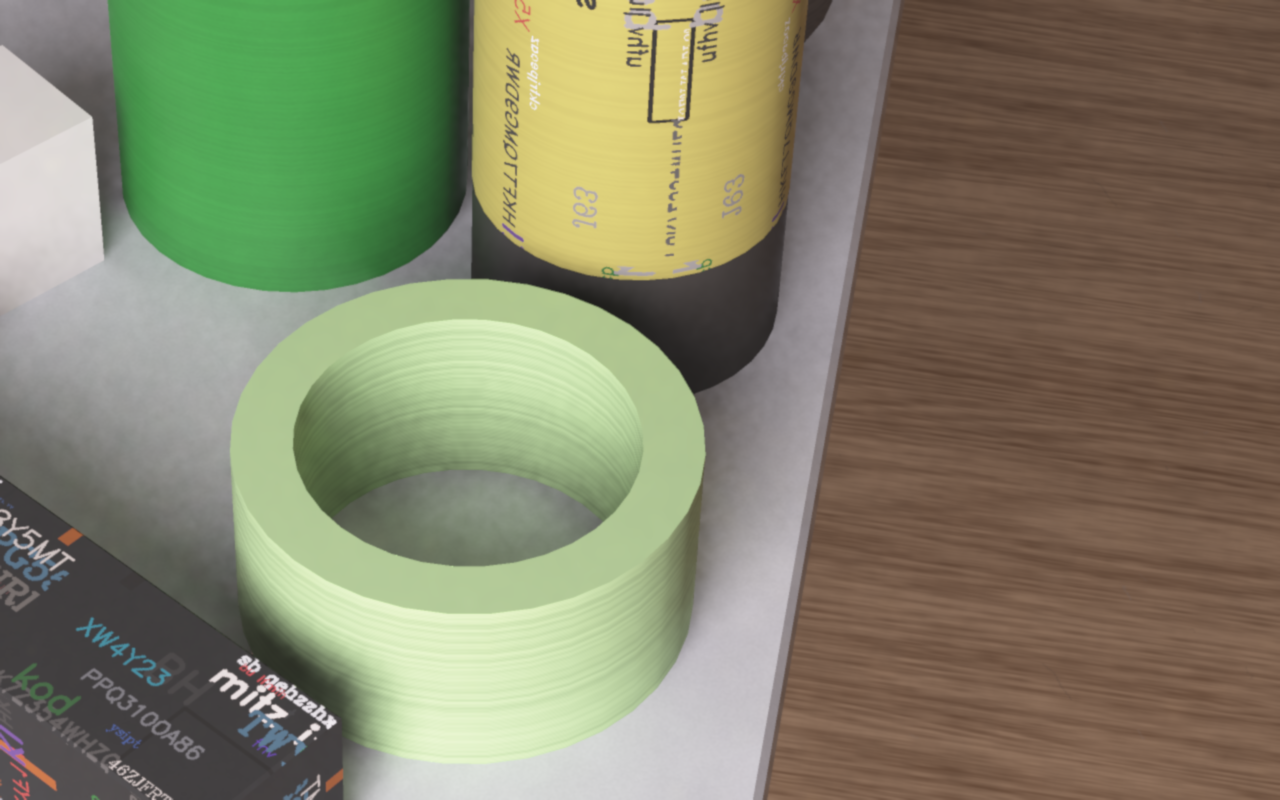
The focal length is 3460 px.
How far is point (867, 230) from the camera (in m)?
1.798
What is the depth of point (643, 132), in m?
0.771
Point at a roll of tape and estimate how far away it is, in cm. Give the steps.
Location: (468, 410)
Opposite edges: (467, 280), (467, 763)
Size in the image = 763 - 280 = 483 px
Actual size ~ 11.3 cm
Distance from the camera = focal length * actual size / size in the image = 3460 * 11.3 / 483 = 80.9 cm
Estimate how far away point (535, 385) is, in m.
0.789
